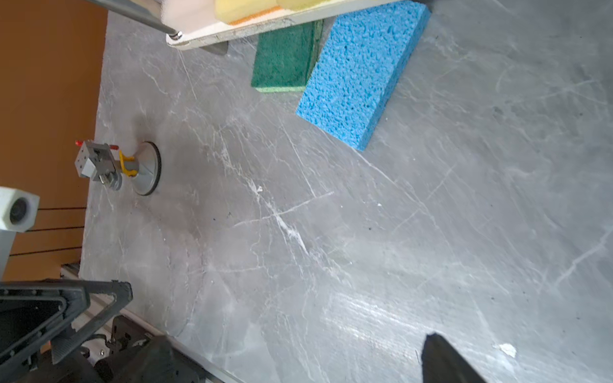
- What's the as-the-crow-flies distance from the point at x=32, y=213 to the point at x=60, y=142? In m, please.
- Just about 0.38 metres.
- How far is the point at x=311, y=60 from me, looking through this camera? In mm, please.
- 314 millimetres.
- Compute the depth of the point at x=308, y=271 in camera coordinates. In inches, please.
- Roughly 13 inches.
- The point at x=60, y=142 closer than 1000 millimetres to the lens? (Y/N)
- Y
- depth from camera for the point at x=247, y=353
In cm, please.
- 37 centimetres or so.
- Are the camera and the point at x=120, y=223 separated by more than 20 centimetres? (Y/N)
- Y
